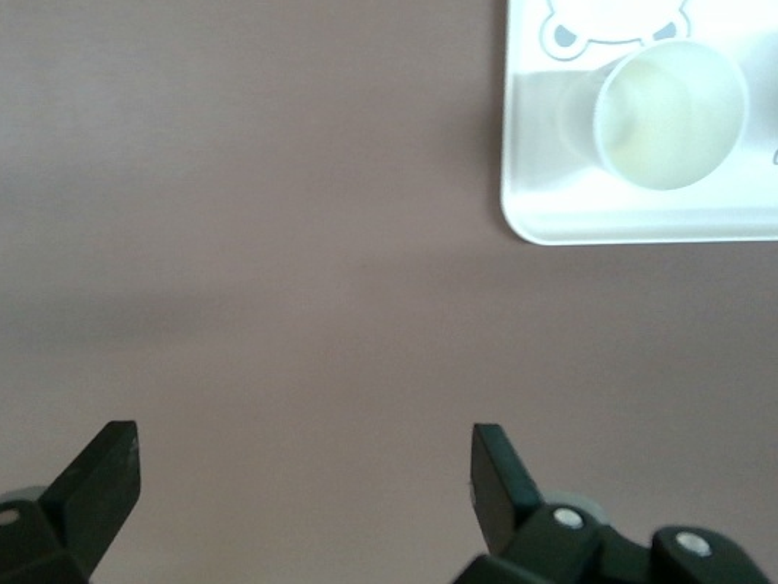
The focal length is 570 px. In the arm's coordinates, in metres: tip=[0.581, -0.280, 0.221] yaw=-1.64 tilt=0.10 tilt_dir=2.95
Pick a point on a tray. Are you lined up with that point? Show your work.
Tray: pixel (539, 197)
Going straight down, the gripper lands at: (329, 268)
Gap right in the picture ≈ 0.139 m
Gap up in the picture ≈ 0.048 m
Picture right, in the arm's axes = (cos(yaw), sin(yaw)) = (cos(-1.64), sin(-1.64)) = (-0.069, -0.998)
Picture up, in the arm's axes = (-sin(yaw), cos(yaw)) = (0.998, -0.069)
Move = gap right × picture right + gap up × picture up = 0.139 × (-0.069, -0.998) + 0.048 × (0.998, -0.069) = (0.038, -0.142) m
Target = tip + move = (0.581, -0.280) + (0.038, -0.142) = (0.619, -0.422) m
Distance to move = √(0.038² + (-0.142)²) = 0.147 m
Lined up (within 0.02 m)? 0.147 ≥ 0.02, so no
